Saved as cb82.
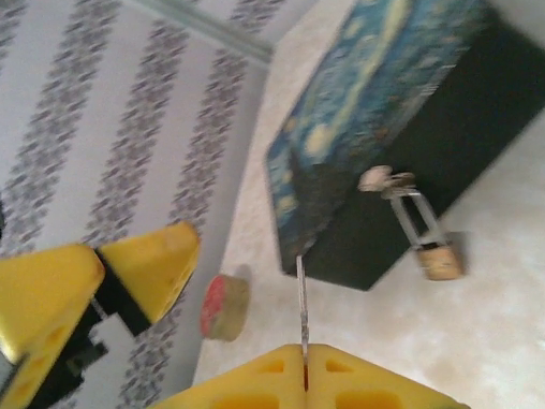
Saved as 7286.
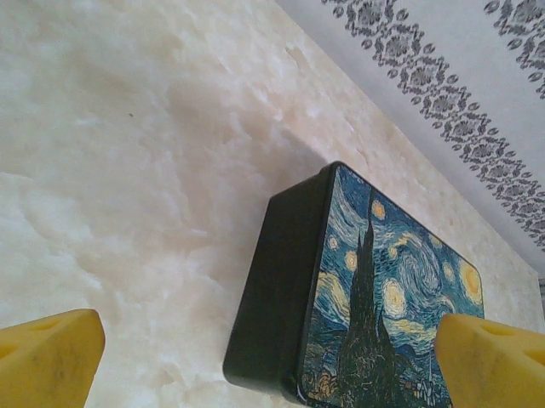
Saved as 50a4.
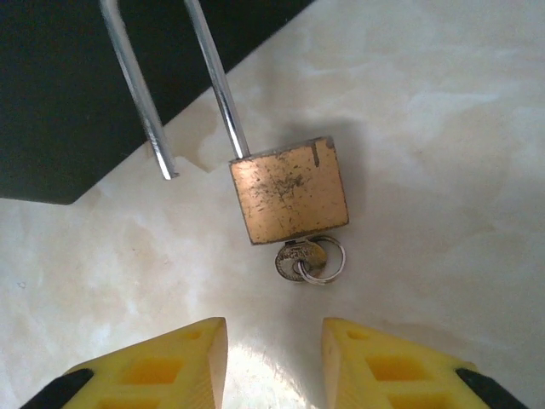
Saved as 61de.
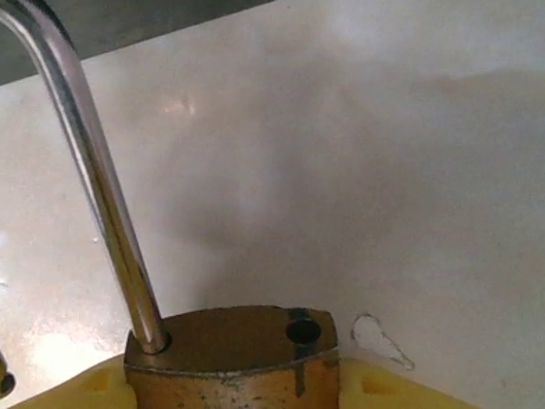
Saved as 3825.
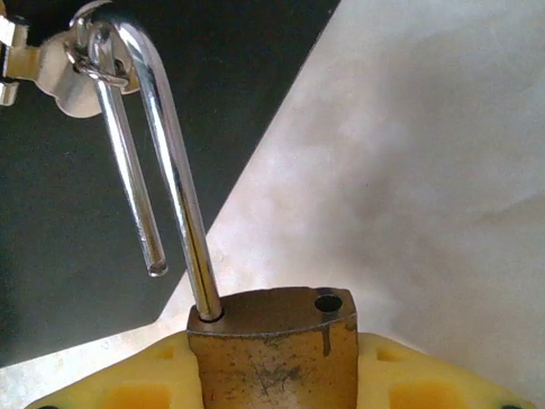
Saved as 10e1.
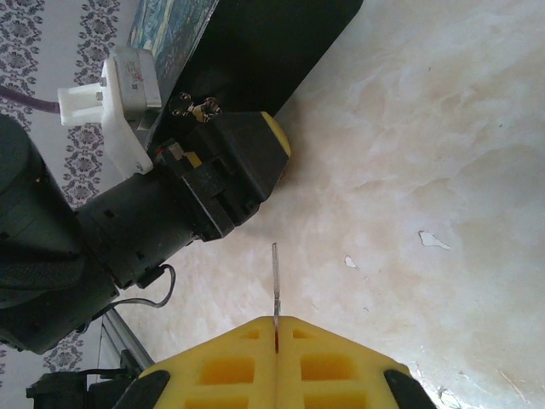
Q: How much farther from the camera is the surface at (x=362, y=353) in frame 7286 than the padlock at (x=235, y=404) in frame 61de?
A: 6.0 inches
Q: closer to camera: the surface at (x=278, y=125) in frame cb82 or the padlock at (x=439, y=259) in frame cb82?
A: The padlock at (x=439, y=259) in frame cb82
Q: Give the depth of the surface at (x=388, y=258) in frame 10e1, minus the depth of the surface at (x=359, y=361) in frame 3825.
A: 4.0 inches
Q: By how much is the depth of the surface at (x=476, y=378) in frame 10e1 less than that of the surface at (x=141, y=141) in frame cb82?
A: 26.6 inches
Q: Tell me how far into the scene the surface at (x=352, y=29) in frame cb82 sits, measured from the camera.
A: 14.4 inches
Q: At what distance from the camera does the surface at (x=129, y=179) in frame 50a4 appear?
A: 5.9 inches
